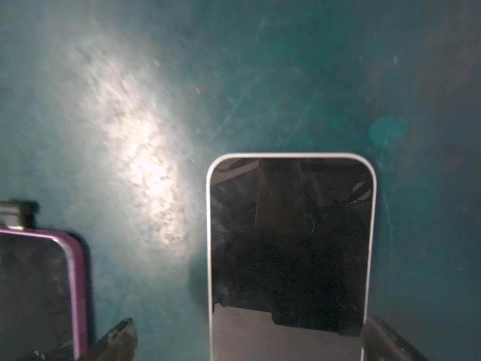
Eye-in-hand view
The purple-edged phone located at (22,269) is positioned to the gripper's left.
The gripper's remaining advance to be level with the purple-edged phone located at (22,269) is 1.4 inches.
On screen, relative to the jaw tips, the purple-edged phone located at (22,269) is higher.
